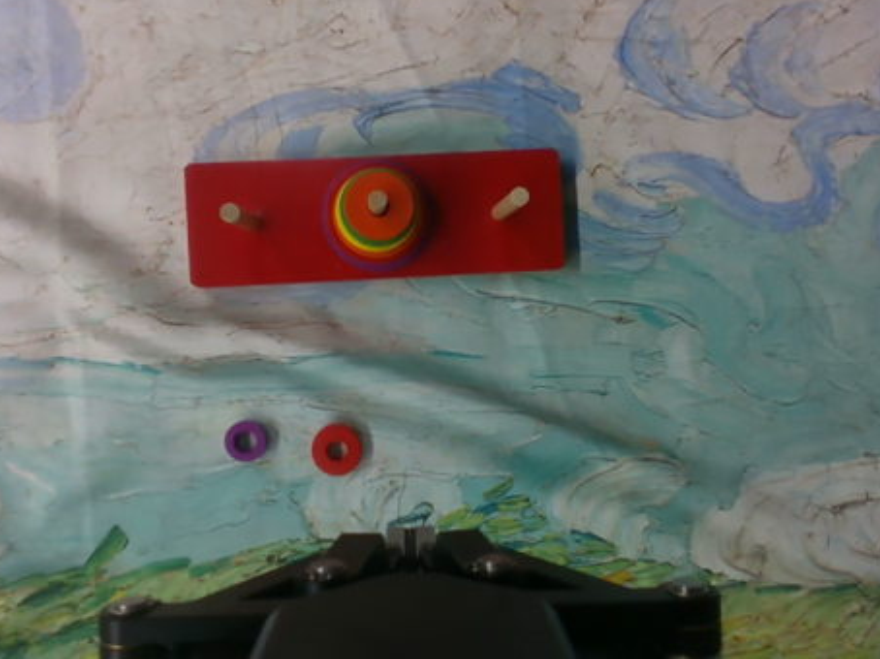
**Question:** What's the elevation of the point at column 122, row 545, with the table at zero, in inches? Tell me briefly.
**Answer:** Its height is 0.0 inches.

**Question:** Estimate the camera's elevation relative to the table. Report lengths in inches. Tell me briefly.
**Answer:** It's 16.8 inches up.

